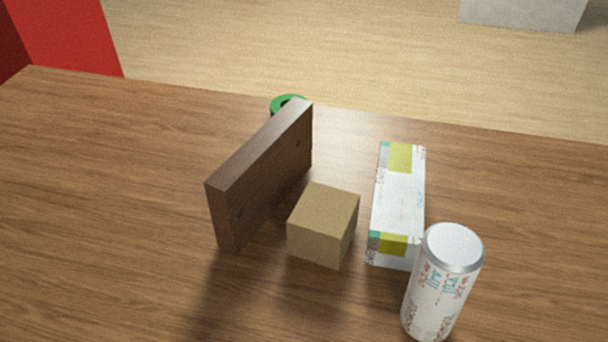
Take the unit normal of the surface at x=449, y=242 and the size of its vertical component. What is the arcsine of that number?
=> 90 degrees
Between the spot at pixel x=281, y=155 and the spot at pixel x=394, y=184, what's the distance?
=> 14.3 centimeters
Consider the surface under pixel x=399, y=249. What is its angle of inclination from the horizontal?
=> 90 degrees
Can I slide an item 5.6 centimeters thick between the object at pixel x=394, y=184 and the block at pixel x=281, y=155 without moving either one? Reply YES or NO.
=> YES
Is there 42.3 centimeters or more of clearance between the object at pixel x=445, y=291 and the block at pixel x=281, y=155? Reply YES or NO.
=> NO
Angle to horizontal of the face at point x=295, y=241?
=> 90 degrees
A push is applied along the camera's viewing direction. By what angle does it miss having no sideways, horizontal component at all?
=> 46 degrees
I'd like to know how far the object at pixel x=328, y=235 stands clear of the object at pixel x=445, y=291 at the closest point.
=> 8.1 centimeters
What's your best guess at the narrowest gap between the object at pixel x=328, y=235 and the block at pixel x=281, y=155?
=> 4.0 centimeters
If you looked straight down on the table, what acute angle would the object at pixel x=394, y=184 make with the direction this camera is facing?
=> 12 degrees
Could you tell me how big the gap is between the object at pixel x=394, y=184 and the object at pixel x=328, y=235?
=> 1.5 centimeters
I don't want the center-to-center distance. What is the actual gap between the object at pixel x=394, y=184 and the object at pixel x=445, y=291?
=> 3.2 centimeters
